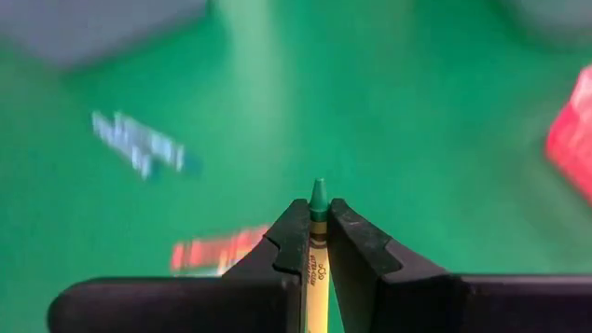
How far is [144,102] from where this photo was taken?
10.82 inches

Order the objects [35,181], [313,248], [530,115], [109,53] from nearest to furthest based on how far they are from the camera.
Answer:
1. [313,248]
2. [530,115]
3. [35,181]
4. [109,53]

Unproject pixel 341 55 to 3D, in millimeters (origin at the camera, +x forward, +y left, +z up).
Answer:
(272, -41, 100)

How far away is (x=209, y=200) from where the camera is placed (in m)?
0.23

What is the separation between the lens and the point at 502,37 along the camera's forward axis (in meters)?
0.26

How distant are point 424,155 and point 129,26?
29.7cm

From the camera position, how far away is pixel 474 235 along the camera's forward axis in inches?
7.80

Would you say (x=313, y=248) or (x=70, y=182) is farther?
(x=70, y=182)

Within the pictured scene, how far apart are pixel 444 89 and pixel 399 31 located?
0.07 metres

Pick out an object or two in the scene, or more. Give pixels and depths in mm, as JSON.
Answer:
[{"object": "yellow-green crayon", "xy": [316, 259], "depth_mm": 105}]

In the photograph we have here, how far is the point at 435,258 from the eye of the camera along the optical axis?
7.68 inches

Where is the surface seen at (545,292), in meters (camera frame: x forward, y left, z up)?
(0.036, -0.030, -0.015)

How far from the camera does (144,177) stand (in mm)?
242

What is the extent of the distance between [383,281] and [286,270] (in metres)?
0.02

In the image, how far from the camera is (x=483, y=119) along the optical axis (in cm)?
23.1

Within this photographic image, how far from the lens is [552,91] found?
23.5cm

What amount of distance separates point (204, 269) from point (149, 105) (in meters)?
0.16
